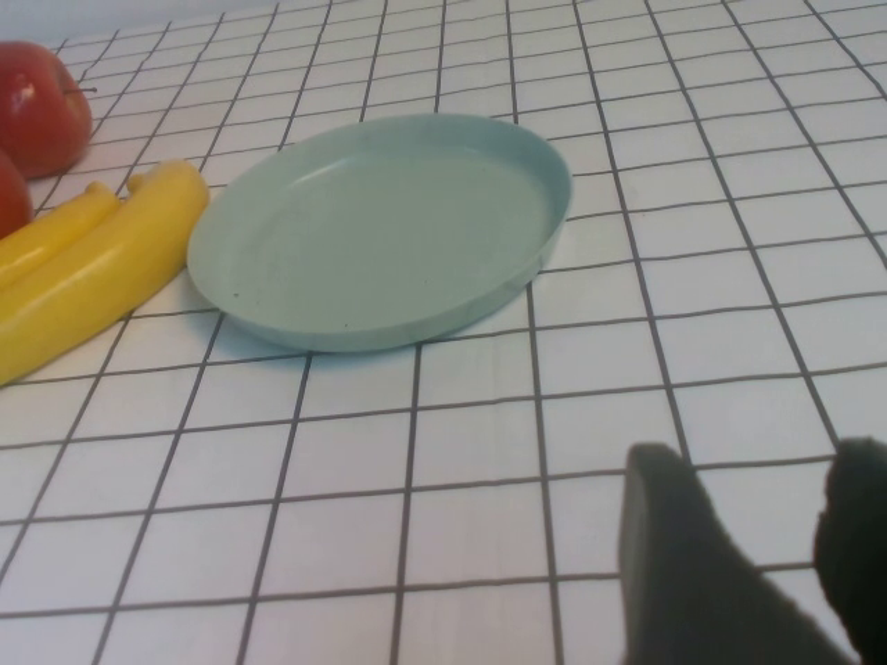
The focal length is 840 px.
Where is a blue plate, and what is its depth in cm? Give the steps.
Pixel: (381, 229)
Edges: (191, 274), (572, 195)
Apparent size = √((572 − 191)² + (274 − 195)²) = 389 px
Actual size ≈ 18.8 cm
Depth = focal length × actual size ÷ apparent size = 840 × 18.8 ÷ 389 = 40.6 cm
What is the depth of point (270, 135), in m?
0.56
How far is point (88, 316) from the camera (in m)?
0.40
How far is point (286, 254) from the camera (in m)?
0.44
